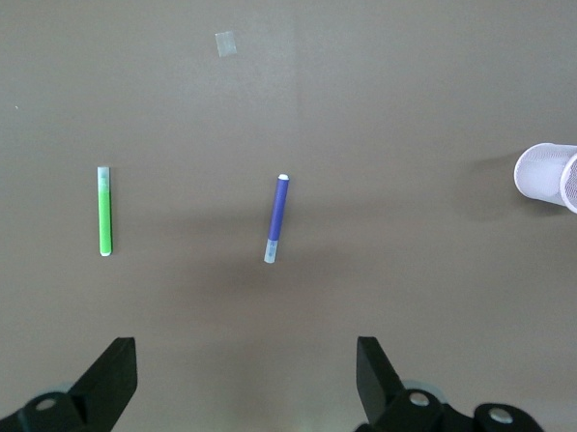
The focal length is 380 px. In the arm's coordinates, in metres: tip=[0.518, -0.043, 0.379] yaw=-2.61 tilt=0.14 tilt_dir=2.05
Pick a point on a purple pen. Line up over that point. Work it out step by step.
Purple pen: pixel (283, 180)
Spot straight below the gripper: (265, 186)
Gap right in the picture ≈ 0.027 m
Gap up in the picture ≈ 0.010 m
Picture right, in the arm's axes = (cos(yaw), sin(yaw)) = (cos(-2.61), sin(-2.61)) = (-0.862, -0.507)
Picture up, in the arm's axes = (-sin(yaw), cos(yaw)) = (0.507, -0.862)
Move = gap right × picture right + gap up × picture up = 0.027 × (-0.862, -0.507) + 0.010 × (0.507, -0.862) = (-0.018, -0.022) m
New position = tip + move = (0.518, -0.043) + (-0.018, -0.022) = (0.500, -0.065) m
Distance to move = √((-0.018)² + (-0.022)²) = 0.028 m
Already lined up (within 0.02 m)? 0.028 ≥ 0.02, so no
